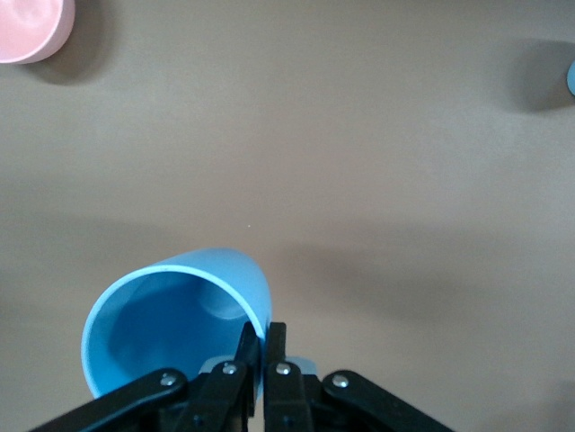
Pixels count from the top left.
| nearest to cam (the point at (231, 22)|the point at (560, 306)) | point at (231, 22) |
| the point at (109, 43) camera distance (inches) | 15 |
| the point at (469, 270) depth from viewpoint (inches) | 17 |
| the point at (203, 245) distance from lens (inches) | 17 |
